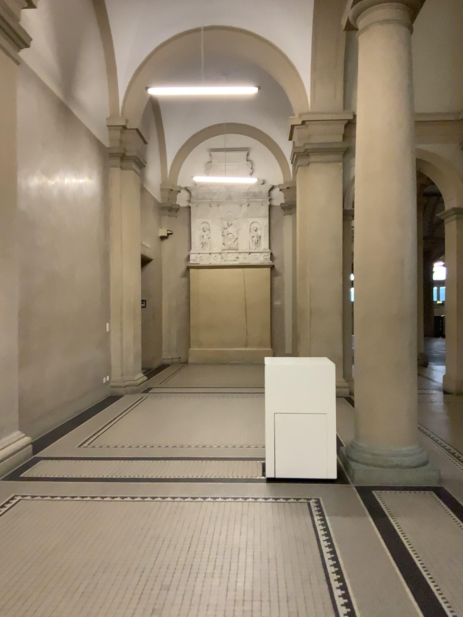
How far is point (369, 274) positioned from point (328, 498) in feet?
6.17

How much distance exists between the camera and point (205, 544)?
3186 mm

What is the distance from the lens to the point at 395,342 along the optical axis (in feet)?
14.5

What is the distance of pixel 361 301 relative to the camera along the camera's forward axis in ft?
14.7

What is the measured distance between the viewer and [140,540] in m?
3.25

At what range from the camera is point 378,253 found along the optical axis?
4.41m

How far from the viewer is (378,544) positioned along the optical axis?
3178mm

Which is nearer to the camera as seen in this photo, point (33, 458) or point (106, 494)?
point (106, 494)

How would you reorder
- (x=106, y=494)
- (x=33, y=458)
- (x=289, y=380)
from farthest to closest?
(x=33, y=458), (x=289, y=380), (x=106, y=494)

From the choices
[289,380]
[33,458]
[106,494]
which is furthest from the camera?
[33,458]

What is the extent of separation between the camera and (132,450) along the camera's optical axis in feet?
16.3

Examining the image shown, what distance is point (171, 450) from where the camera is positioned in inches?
195

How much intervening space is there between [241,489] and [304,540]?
98cm

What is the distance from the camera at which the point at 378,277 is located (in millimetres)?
4406

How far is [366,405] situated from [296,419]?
25.5 inches

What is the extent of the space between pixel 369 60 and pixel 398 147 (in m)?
0.86

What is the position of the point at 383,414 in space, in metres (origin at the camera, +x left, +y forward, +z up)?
(-1.30, 4.41, -0.93)

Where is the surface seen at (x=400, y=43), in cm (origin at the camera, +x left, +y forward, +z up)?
(-144, 440, 226)

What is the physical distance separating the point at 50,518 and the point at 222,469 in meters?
1.50

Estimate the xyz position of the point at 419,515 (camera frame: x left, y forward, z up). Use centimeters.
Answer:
(-132, 361, -147)

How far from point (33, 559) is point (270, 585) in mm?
1410

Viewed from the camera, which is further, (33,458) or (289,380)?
(33,458)
